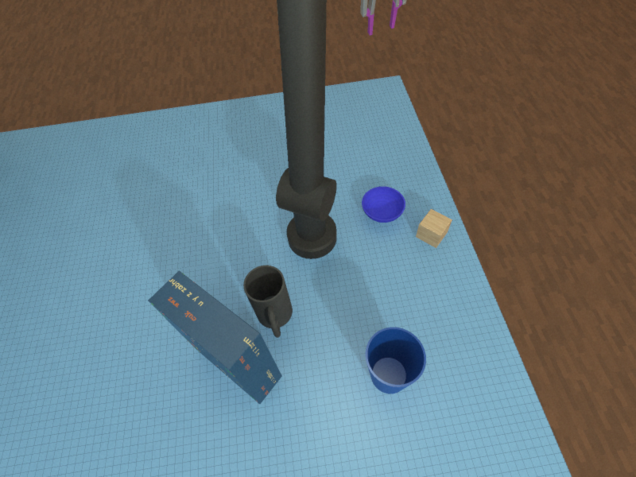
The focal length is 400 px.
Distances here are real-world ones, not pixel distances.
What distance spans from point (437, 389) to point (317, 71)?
0.51 m

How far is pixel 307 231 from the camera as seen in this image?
0.74 m

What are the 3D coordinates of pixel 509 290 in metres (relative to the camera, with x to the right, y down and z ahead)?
(0.708, 0.193, 1.481)

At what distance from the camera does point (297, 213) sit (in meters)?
0.69

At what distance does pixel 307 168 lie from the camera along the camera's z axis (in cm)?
61.7

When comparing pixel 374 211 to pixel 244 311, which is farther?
pixel 374 211

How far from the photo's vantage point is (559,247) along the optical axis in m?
1.57

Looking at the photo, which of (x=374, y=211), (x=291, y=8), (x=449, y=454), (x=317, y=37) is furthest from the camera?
(x=374, y=211)

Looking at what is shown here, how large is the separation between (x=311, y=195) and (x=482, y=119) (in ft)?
5.41

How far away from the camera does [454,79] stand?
7.114ft

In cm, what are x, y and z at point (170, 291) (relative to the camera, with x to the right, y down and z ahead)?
(-19.7, 7.1, 53.5)

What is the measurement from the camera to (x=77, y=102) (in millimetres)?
2249

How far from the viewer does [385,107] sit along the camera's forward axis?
1.02 metres

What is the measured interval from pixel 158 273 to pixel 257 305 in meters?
0.27

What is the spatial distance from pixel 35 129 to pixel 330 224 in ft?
2.81

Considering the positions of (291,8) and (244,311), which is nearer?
(291,8)

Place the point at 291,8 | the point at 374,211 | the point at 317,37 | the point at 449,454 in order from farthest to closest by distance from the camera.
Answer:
the point at 374,211
the point at 449,454
the point at 317,37
the point at 291,8

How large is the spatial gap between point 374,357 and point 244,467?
0.836 feet

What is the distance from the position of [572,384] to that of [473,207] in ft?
2.43

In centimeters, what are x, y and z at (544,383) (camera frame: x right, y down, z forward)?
(73.4, 47.1, 129.8)

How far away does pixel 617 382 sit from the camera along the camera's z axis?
1.29 m

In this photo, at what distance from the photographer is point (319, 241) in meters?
0.77
